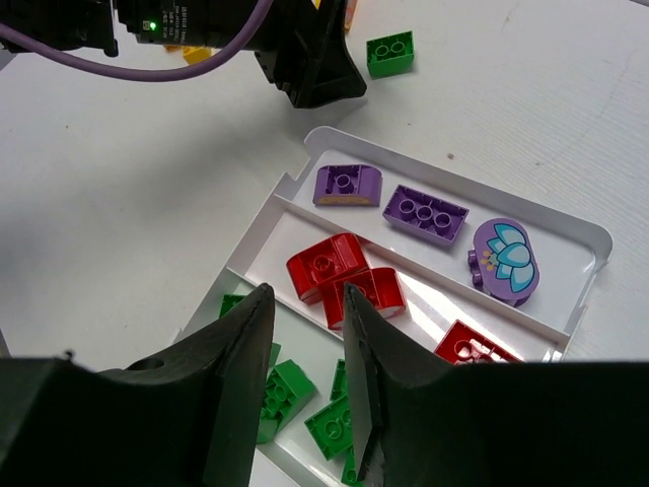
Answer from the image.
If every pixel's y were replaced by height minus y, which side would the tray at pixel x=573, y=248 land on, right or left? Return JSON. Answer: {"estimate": "right"}
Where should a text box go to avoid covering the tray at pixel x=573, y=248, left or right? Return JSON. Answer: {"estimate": "left"}
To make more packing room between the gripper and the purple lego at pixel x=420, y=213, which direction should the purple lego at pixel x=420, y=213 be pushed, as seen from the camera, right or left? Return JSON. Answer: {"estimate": "right"}
